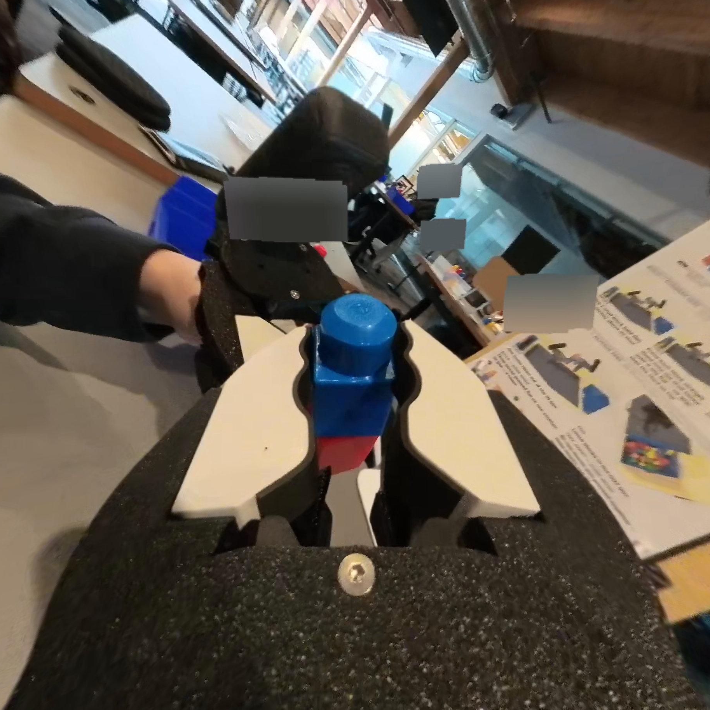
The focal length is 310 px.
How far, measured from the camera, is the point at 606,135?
3856 millimetres

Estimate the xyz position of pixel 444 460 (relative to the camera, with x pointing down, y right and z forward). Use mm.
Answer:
(24, 20, 70)

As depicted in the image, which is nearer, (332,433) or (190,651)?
(190,651)

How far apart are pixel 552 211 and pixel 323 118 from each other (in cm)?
518.6

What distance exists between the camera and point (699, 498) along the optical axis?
32.1 cm

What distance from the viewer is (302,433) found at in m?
0.077

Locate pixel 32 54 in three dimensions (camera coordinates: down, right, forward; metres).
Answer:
(-1.604, -1.726, 1.710)

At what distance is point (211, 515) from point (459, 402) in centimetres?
6.5

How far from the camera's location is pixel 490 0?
12.939 feet

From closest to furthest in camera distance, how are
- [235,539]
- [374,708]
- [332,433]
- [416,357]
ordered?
[374,708] < [235,539] < [416,357] < [332,433]

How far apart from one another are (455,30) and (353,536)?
6247 mm

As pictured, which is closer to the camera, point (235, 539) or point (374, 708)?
point (374, 708)

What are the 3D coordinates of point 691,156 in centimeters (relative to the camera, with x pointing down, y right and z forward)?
(-198.8, 338.2, 314.4)

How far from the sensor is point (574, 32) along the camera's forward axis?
314.5cm

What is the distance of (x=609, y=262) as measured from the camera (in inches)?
140.28

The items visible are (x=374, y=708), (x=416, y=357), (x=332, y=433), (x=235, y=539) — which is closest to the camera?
(x=374, y=708)

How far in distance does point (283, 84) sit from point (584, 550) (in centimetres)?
641.4

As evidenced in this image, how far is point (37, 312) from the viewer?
0.226 metres

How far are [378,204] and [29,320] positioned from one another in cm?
375.4

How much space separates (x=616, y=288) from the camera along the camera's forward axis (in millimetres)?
420

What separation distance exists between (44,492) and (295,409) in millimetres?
264

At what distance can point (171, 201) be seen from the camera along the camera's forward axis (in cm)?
47.3

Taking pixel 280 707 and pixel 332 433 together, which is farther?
pixel 332 433
